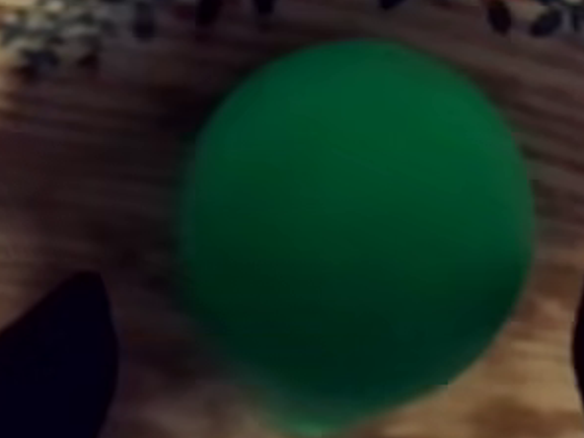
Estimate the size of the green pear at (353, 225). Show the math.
Actual size ≈ 6.3 cm
Edges: (214, 350), (490, 103)
Size in pixels = √((490 - 214)² + (350 - 103)²) = 370 px
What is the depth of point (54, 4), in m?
0.141
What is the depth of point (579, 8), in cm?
15.6
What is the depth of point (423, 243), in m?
0.113
